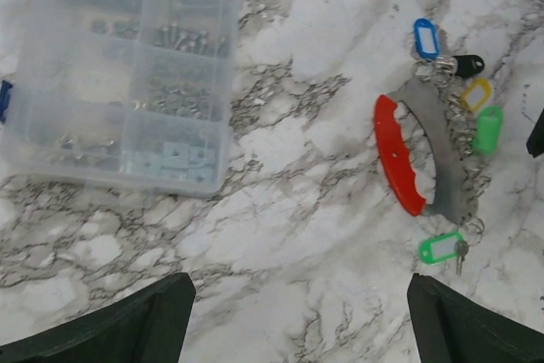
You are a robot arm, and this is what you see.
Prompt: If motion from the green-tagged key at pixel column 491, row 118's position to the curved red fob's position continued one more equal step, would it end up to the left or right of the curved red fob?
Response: Left

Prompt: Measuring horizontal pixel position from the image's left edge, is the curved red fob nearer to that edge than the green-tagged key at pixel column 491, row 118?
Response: Yes

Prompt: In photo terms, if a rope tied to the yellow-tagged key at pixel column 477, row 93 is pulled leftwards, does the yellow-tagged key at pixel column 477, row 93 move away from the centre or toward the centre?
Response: Toward the centre

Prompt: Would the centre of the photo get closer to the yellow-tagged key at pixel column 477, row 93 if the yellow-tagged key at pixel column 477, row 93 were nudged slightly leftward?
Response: Yes

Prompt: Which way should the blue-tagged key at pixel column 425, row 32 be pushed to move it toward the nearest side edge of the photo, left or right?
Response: Right

